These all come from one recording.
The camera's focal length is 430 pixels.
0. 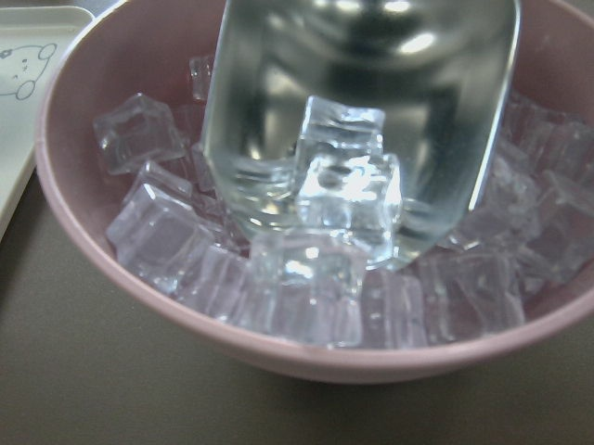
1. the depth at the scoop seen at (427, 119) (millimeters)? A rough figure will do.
182
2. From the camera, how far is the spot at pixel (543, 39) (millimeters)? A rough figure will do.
174
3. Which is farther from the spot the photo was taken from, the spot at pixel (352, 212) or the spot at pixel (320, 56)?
spot at pixel (320, 56)
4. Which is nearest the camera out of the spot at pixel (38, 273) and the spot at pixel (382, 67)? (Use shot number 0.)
spot at pixel (382, 67)
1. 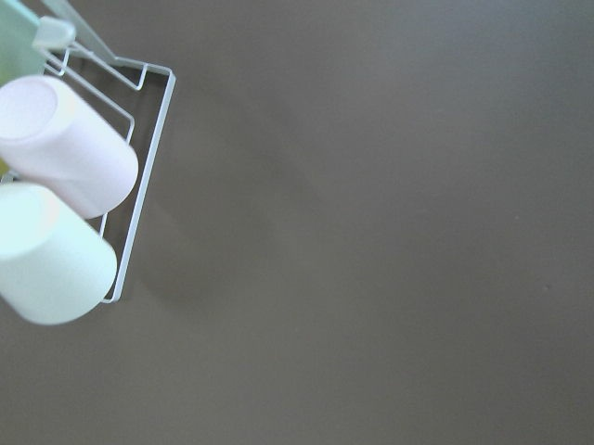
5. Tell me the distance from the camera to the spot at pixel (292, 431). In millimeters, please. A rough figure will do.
394
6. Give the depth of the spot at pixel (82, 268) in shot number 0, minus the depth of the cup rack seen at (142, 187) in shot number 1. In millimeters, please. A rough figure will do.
-203
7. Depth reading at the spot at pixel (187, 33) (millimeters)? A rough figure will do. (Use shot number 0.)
204
